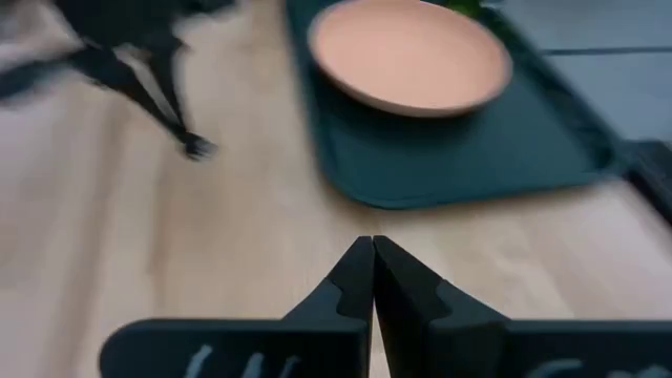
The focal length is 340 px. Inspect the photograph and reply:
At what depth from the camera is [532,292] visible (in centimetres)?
27.9

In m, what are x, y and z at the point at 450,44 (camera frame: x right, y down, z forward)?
(0.155, -0.199, 0.464)

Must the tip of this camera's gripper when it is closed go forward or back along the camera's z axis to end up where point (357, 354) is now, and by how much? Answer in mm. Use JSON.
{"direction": "back", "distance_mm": 73}

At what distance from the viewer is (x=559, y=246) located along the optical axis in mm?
308

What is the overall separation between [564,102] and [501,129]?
111 millimetres

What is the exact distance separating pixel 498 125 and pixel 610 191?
0.133 metres

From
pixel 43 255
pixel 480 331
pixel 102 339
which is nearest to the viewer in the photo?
pixel 480 331

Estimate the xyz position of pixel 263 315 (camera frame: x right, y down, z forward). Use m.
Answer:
(-0.055, 0.092, 0.247)

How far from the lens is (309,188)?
0.318 meters

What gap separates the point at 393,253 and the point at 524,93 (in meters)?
0.438

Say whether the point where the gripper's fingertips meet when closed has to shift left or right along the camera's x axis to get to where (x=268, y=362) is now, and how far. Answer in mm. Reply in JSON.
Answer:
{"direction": "left", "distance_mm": 18}

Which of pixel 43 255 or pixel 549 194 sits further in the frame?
pixel 549 194

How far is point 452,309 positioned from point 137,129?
0.365 metres

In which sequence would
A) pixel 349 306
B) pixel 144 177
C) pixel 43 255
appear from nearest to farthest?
pixel 349 306 → pixel 43 255 → pixel 144 177

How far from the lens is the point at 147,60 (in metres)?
0.249

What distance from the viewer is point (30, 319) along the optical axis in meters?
0.230

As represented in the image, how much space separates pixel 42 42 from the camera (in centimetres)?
39.9

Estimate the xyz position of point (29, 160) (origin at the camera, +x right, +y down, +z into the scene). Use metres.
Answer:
(-0.278, -0.027, 0.304)

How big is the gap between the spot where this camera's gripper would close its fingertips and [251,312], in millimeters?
173

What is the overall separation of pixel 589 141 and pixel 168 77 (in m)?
0.447

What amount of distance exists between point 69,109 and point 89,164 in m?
0.083

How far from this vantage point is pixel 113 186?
297 millimetres

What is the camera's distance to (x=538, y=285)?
0.283 meters

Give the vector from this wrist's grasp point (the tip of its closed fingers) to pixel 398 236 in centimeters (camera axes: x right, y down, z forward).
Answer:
(4.2, 2.3, 18.8)

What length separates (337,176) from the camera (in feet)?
1.031

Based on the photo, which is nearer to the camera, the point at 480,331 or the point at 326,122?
the point at 480,331
